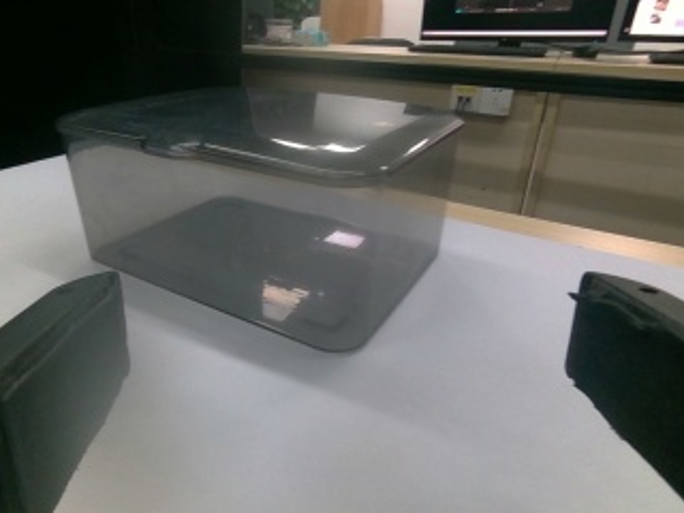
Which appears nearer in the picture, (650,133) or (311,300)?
(311,300)

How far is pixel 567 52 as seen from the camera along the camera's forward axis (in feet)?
4.957

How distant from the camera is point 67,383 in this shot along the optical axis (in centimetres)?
6.6

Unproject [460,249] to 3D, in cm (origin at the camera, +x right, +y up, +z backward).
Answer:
(9.1, 0.6, -37.0)

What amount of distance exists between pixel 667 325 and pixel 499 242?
12.59 inches

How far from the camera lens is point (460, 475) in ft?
0.615

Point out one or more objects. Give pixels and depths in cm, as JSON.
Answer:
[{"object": "box", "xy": [266, 214], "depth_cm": 23.1}]

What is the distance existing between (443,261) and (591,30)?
5.029ft

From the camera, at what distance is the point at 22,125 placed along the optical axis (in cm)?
115.6

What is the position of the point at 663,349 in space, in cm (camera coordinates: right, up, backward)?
(4.8, -1.4, -7.3)

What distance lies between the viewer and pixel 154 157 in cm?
25.2

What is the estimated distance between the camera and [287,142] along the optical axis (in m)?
0.232

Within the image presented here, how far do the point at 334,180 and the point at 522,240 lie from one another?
9.33 inches

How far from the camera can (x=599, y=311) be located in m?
0.085

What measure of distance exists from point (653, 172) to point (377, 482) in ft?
4.722

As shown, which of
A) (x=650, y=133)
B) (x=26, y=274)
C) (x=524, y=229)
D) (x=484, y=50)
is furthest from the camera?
(x=484, y=50)

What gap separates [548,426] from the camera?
0.213 meters

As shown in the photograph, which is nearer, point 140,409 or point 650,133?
point 140,409
